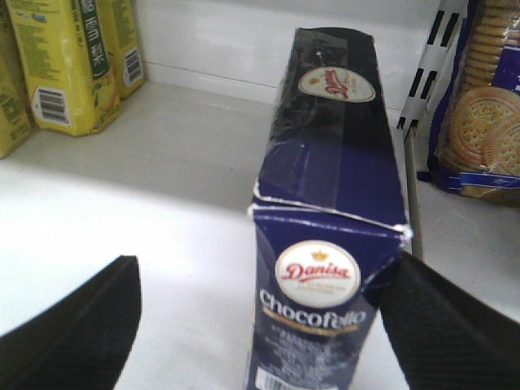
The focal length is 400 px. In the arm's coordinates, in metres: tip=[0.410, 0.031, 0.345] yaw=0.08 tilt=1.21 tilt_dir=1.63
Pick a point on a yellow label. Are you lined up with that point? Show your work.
Yellow label: at (69, 75)
Going straight down, the gripper lands at: (261, 280)
Offset right in the image: about -0.141 m
Offset up in the image: about 0.213 m
Image right, in the arm's axes = (cos(yaw), sin(yaw)) = (cos(0.08), sin(0.08)) = (0.997, 0.080)
Image up, in the arm's axes = (-sin(yaw), cos(yaw)) = (-0.080, 0.997)
Move = offset right * image right + offset up * image up = -0.141 * (0.997, 0.080) + 0.213 * (-0.080, 0.997) = (-0.158, 0.201) m
Target = tip + move = (0.410, 0.031) + (-0.158, 0.201) = (0.252, 0.232) m
Distance to move = sqrt((-0.158)^2 + 0.201^2) = 0.256 m
Lined up (within 0.02 m)? 0.256 >= 0.02, so no
